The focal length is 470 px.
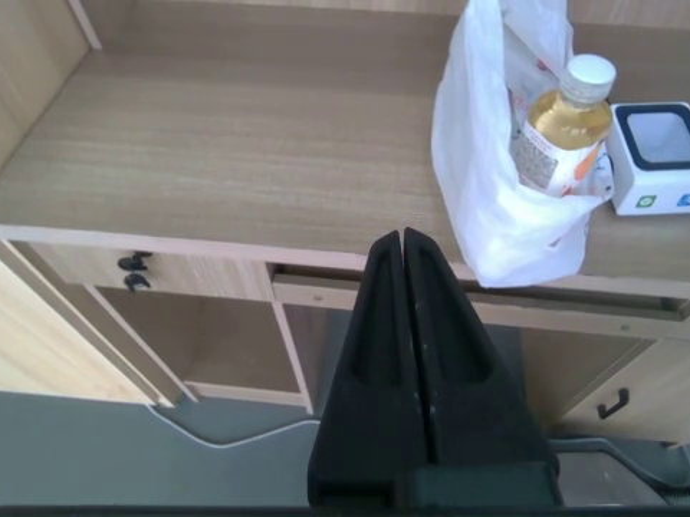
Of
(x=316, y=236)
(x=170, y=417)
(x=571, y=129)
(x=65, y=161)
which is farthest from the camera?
(x=170, y=417)

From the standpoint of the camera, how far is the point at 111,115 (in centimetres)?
61.4

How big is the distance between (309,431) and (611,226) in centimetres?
85.6

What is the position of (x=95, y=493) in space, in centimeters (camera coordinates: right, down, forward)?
(-55.8, 52.7, 105.5)

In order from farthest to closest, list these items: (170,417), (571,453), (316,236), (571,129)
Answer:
(170,417)
(571,453)
(316,236)
(571,129)

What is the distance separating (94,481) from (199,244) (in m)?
0.88

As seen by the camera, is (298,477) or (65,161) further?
(298,477)

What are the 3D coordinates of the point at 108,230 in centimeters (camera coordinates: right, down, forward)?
(-24.9, -2.9, 50.4)

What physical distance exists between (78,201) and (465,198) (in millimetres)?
415

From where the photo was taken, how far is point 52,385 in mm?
1029

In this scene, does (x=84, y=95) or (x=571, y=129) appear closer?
(x=571, y=129)

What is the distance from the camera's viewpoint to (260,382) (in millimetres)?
1056

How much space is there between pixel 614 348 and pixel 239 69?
689 mm

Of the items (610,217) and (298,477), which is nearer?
(610,217)

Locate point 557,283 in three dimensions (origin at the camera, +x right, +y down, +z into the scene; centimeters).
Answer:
(21.9, 2.7, 48.3)

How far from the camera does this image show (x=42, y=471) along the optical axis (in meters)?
1.08

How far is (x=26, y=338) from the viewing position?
80.1 cm

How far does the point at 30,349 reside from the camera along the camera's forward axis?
85.0 centimetres

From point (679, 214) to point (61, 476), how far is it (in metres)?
1.28

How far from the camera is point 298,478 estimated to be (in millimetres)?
1069

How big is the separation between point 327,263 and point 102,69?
0.46 metres

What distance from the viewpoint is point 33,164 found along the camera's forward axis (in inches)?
22.18

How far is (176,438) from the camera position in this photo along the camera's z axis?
1.12 m
